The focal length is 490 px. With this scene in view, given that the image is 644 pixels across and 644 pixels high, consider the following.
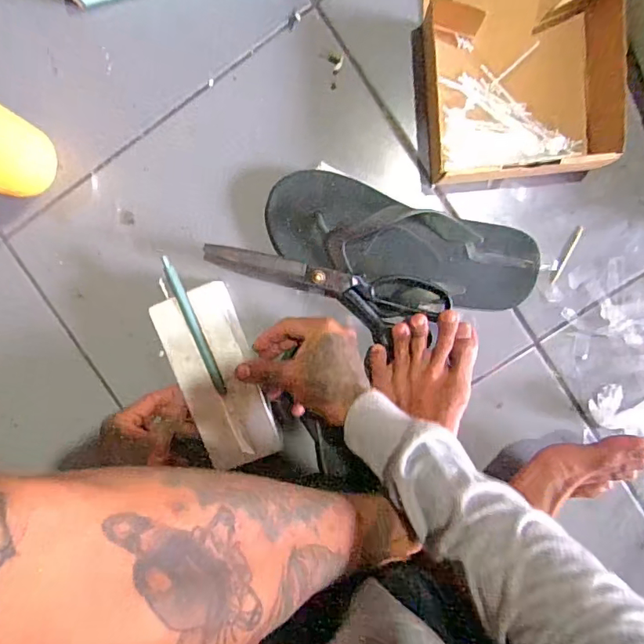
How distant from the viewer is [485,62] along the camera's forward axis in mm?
490

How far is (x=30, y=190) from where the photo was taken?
483 mm

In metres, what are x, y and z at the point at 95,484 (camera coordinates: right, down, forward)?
(-0.083, 0.059, 0.175)

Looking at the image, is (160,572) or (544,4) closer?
(160,572)

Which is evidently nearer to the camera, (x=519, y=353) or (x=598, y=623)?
(x=598, y=623)

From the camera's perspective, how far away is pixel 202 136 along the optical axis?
505 mm

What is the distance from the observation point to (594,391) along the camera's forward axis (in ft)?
1.624

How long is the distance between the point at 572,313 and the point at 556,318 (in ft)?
0.048

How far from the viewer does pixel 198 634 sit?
0.184 meters

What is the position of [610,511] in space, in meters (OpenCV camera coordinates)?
(0.301, 0.200, 0.525)

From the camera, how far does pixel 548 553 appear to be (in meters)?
0.309

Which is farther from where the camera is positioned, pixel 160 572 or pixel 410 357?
pixel 410 357

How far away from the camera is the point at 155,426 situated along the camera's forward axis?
470 mm

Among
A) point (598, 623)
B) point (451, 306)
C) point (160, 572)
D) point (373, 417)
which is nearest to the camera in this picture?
point (160, 572)

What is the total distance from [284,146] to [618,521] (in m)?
0.518

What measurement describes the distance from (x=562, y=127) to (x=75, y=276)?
51.3 cm

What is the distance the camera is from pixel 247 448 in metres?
0.479

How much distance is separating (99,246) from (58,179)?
80 mm

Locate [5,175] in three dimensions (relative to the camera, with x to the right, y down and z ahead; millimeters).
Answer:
(-290, -134, 442)

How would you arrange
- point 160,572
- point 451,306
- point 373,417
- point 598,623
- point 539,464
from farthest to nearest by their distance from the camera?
point 451,306
point 539,464
point 373,417
point 598,623
point 160,572

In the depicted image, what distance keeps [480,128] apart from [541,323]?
20.4cm

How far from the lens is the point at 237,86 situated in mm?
496

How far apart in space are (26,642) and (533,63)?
564 millimetres
